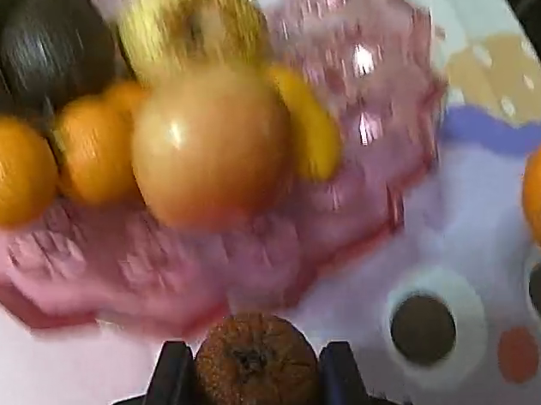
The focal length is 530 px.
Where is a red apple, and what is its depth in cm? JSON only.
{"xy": [214, 134], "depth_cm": 17.5}
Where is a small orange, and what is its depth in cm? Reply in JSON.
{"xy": [4, 181], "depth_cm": 17.0}
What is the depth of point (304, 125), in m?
0.215
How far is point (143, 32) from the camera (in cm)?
22.6
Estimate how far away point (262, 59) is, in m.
0.241
